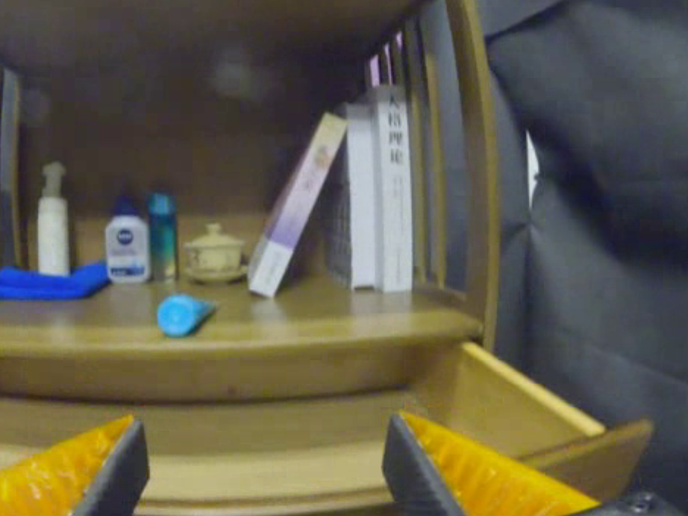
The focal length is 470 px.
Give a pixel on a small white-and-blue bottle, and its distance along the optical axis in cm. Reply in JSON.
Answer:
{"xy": [125, 240], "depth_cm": 59.9}

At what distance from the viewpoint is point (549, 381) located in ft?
3.101

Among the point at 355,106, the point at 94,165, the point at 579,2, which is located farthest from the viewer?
the point at 579,2

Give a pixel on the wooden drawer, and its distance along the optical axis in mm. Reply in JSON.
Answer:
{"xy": [205, 444], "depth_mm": 377}

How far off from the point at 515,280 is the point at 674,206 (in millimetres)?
463

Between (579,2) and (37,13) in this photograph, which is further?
(579,2)

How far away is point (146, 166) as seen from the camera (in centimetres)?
63.4

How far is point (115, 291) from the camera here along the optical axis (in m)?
0.546

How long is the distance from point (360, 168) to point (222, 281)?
244mm

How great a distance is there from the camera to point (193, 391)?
442mm

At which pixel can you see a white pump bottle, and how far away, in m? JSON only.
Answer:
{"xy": [52, 219], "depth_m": 0.565}

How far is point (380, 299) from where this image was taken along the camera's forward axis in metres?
0.500

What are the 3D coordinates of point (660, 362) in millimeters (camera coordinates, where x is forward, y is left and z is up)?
(685, -578, -218)

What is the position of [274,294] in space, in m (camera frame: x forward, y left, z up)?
(0.522, 0.077, -0.047)

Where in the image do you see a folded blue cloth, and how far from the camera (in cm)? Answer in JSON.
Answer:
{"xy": [43, 284], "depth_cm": 48.5}

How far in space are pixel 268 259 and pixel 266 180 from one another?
21.1 centimetres

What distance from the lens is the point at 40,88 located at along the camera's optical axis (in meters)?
0.575

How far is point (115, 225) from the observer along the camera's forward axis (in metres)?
0.592

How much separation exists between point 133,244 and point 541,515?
0.622 m

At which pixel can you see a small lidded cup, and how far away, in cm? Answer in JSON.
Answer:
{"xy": [213, 253], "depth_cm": 59.2}

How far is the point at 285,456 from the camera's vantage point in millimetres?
368
